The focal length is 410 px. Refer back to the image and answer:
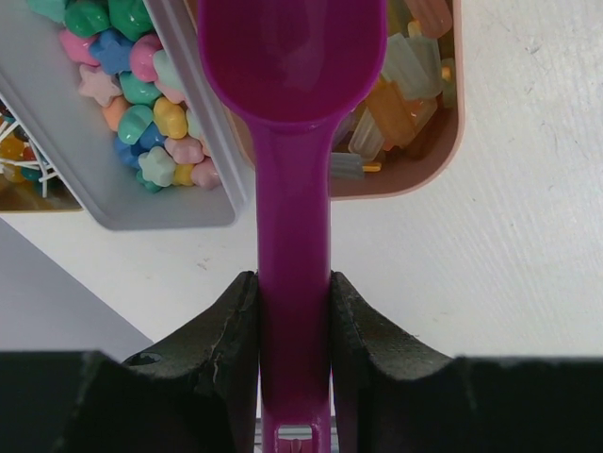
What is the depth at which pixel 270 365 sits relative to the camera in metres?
0.12

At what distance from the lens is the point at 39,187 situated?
0.972 feet

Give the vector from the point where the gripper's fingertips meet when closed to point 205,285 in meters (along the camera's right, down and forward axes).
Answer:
(-0.083, 0.032, 0.213)

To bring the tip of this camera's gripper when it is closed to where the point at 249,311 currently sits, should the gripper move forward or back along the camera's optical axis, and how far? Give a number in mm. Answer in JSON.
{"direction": "back", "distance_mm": 45}

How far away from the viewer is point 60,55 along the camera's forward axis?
22.2 cm

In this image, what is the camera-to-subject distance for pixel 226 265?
336mm

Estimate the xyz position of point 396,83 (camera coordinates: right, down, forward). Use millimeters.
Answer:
(41, -62, 178)

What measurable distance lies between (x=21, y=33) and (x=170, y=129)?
84mm

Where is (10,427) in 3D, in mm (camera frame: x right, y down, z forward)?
(-21, 15, 30)

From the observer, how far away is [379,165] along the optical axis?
0.20m

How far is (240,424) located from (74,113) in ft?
0.69

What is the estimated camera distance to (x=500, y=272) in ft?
0.87

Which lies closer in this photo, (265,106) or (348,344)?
(348,344)

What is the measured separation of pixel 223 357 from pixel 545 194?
0.694 ft

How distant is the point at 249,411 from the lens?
0.324ft

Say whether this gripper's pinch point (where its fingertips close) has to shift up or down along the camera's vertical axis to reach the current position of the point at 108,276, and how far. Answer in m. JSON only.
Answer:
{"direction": "down", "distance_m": 0.028}

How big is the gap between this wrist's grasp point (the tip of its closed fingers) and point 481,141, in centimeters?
13.0

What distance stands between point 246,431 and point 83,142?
0.20 meters

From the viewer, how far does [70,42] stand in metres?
0.22

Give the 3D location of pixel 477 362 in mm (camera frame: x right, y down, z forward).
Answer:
(14, 11, 33)

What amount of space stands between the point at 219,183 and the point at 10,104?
0.363 ft

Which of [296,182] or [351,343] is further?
[296,182]

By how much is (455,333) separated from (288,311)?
240 mm

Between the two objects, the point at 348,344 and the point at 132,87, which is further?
the point at 132,87

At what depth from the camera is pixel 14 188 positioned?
0.30 metres

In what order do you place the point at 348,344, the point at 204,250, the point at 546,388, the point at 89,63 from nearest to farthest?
the point at 546,388, the point at 348,344, the point at 89,63, the point at 204,250

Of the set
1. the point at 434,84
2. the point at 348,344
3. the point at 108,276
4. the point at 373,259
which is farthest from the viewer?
the point at 108,276
